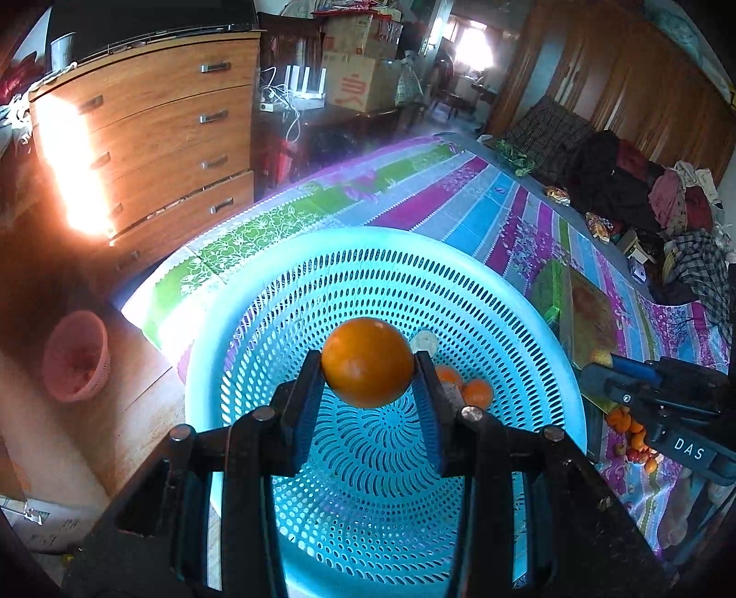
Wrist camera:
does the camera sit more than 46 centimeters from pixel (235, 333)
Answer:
No
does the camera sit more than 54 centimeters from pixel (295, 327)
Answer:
No
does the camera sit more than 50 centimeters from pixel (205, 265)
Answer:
No
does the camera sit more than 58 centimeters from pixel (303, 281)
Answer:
No
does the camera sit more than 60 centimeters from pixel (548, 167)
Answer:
Yes
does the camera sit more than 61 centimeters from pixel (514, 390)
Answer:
No
